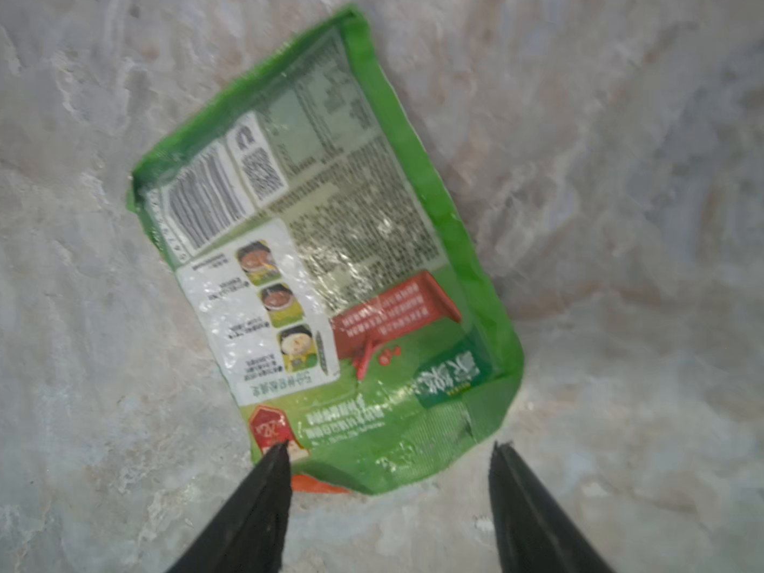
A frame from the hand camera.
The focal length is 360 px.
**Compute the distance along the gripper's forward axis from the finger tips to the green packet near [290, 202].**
63 mm

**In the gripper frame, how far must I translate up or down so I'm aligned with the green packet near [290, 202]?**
up 46 mm

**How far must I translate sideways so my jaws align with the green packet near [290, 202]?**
left 34 mm

